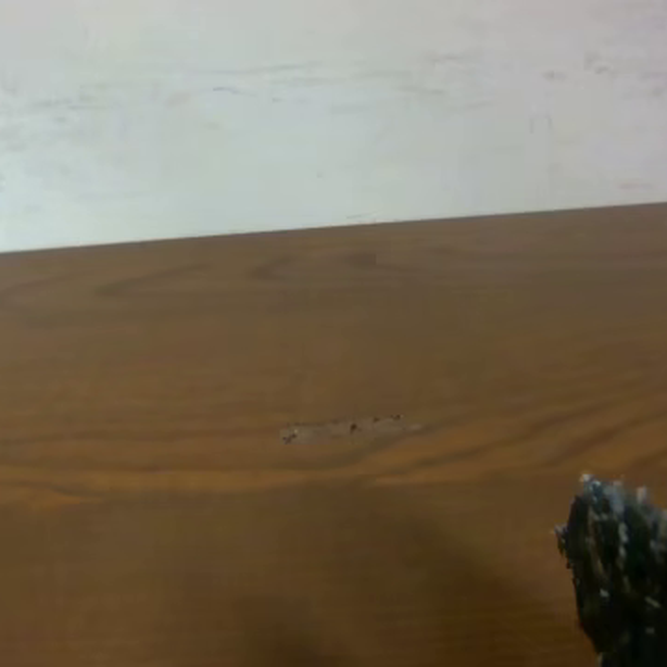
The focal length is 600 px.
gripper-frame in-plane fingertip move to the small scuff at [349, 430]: 0.055m right / 0.127m down.
